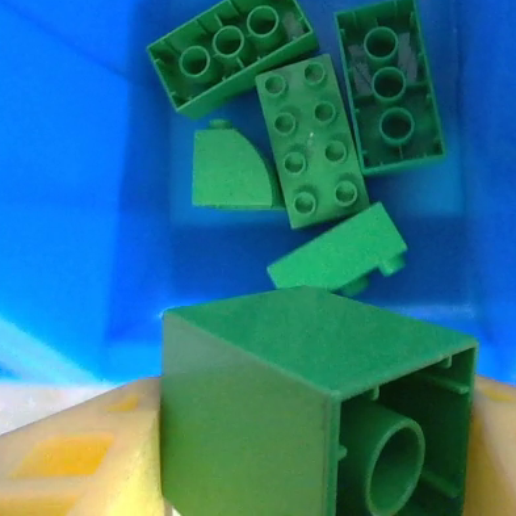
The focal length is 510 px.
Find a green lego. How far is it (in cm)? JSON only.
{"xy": [314, 403], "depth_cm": 6.1}
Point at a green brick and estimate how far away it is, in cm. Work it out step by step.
Location: (390, 88)
Endpoints: (375, 4), (404, 169)
Apparent span = √((404 − 375)² + (169 − 4)²) = 168 px
Actual span ≈ 6.5 cm
Distance = focal length × actual span ÷ apparent span = 510 × 6.5 ÷ 168 = 19.7 cm
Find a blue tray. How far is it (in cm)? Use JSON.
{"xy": [51, 233], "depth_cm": 15.3}
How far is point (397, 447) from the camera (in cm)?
7.5
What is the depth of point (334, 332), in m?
0.078
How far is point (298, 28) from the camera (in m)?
0.207
